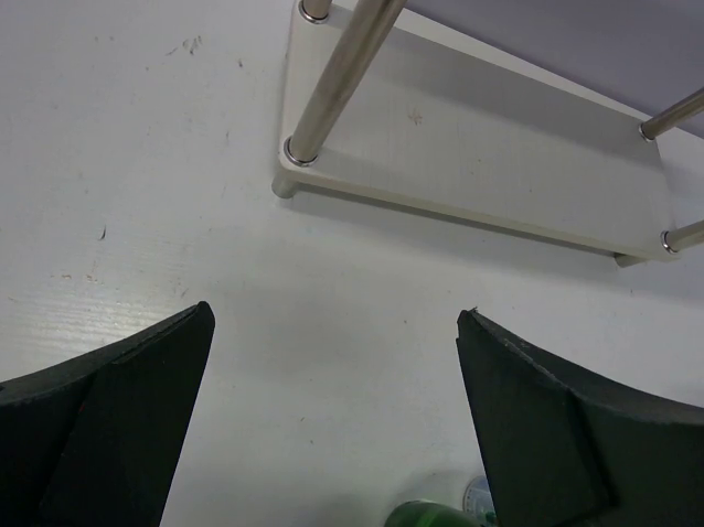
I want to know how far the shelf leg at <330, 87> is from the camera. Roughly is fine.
28 cm
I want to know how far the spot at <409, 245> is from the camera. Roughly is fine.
46 cm
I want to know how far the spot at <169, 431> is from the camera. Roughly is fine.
12 cm
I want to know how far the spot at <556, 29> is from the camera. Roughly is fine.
57 cm
